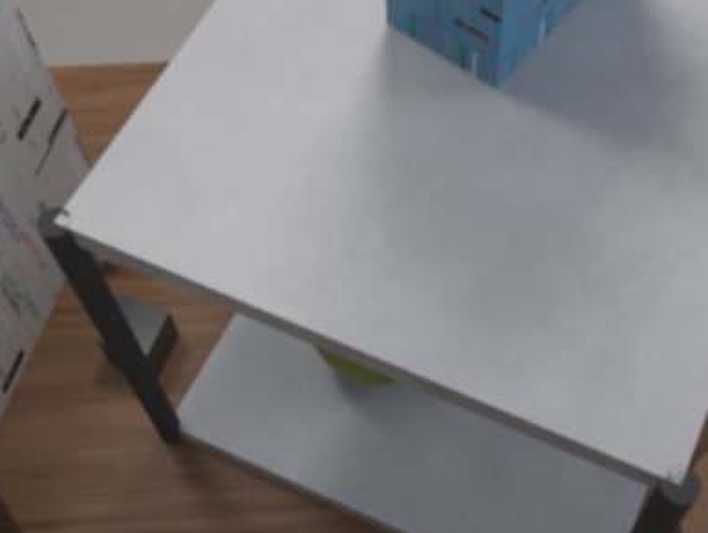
How far back from the lens is the point at <77, 354>?
63.9 centimeters
The point at <41, 510> is how far from the camera?
59.3 centimeters
How far off is the point at <566, 480> from whoever took this picture?
56.8 centimeters
Along the viewing direction, how far away is the point at <213, 226>?
41.8 centimeters
Please identify which of the point at <119, 343> and the point at <286, 391> is nearest the camera.
the point at <119, 343>
